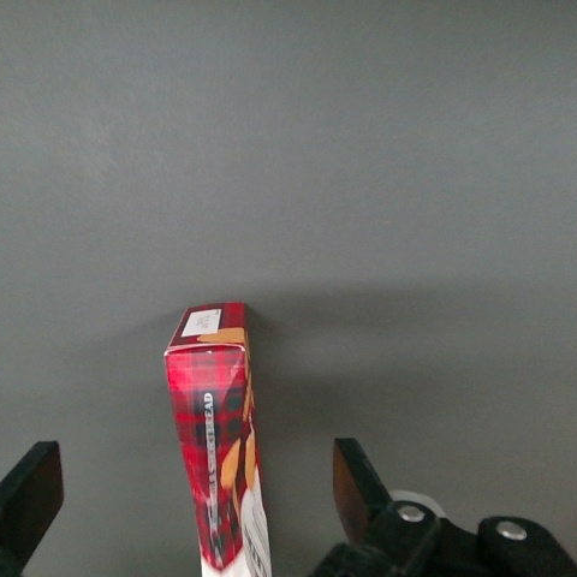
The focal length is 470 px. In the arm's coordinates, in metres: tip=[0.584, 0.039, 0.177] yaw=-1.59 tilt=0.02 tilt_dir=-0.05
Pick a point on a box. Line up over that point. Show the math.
Box: pixel (207, 354)
Spot straight below the gripper: (202, 383)
Offset right in the picture ~ 0.002 m
Offset up in the picture ~ 0.014 m
Picture right, in the arm's axes = (cos(yaw), sin(yaw)) = (cos(-1.59), sin(-1.59)) = (-0.019, -1.000)
Picture up, in the arm's axes = (-sin(yaw), cos(yaw)) = (1.000, -0.019)
Move = offset right * picture right + offset up * picture up = 0.002 * (-0.019, -1.000) + 0.014 * (1.000, -0.019) = (0.014, -0.002) m
Goal = tip + move = (0.584, 0.039) + (0.014, -0.002) = (0.598, 0.037) m
Length of the move = sqrt(0.014**2 + (-0.002)**2) = 0.014 m
Lined up before moving (within 0.02 m)? 0.014 < 0.02, so yes
